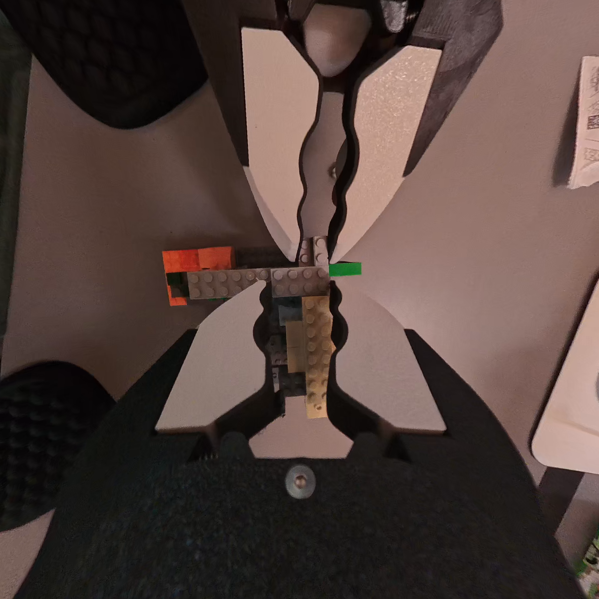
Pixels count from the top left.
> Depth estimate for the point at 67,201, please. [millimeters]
215 millimeters
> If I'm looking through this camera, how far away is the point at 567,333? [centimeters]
25.6 centimeters
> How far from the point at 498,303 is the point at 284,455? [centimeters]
26.1 centimeters
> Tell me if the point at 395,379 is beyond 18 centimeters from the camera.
nope
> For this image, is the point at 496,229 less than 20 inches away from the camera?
yep
